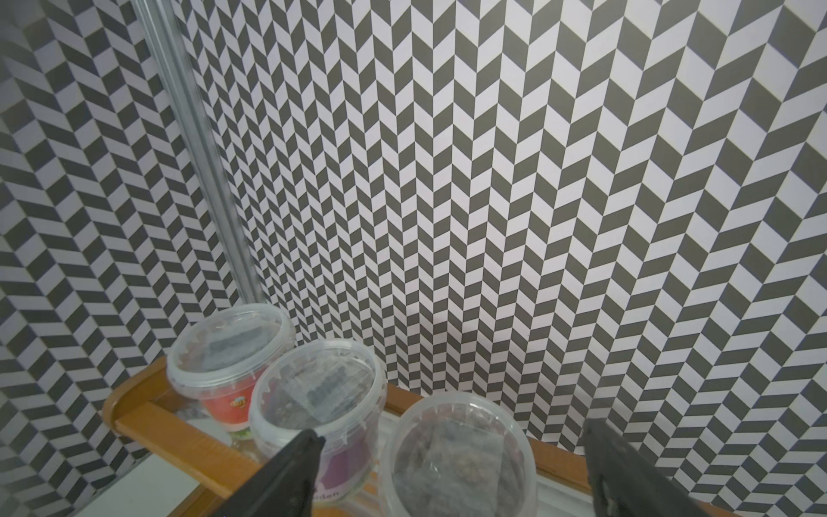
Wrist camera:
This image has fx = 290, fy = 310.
What is the remaining forward travel for the fingers to reach the red-labelled seed container @ (225, 350)?
(A) 7.9 centimetres
(B) 12.1 centimetres
A

Give me the side offset to the red-labelled seed container @ (225, 350), measured from the fingertips.
(A) right 13.4 centimetres
(B) left 13.4 centimetres
B

